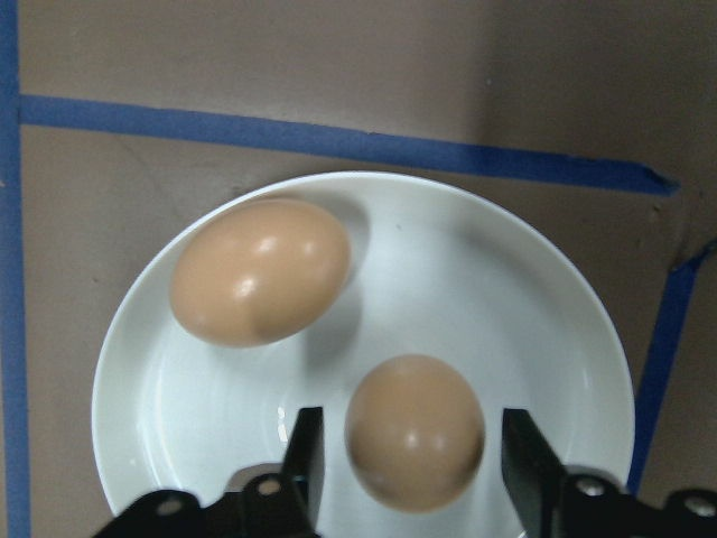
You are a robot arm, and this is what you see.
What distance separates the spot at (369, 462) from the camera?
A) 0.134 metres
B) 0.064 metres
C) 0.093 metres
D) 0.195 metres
A

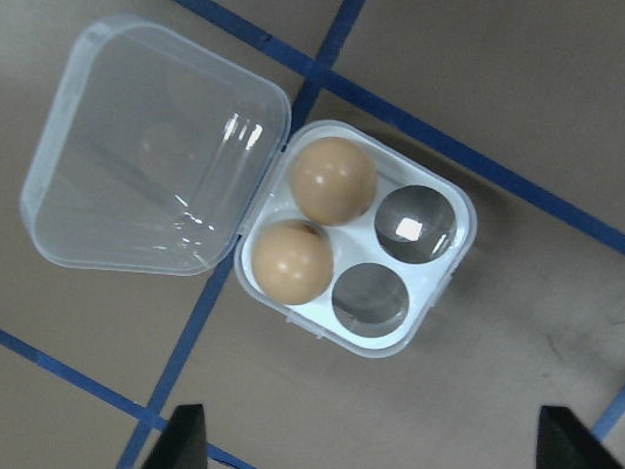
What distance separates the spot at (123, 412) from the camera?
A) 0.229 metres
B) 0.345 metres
B

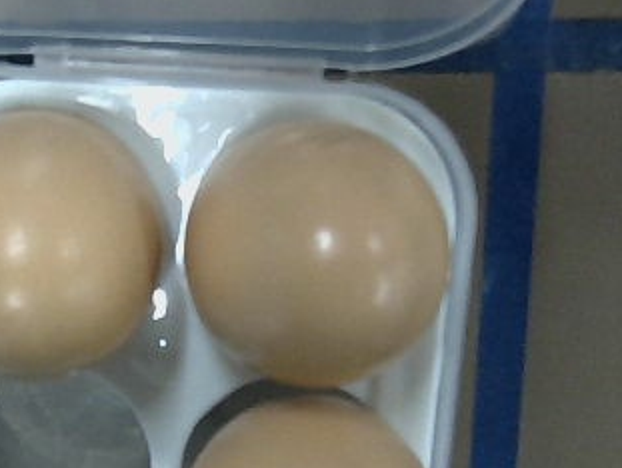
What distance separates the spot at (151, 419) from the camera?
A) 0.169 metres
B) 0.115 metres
A

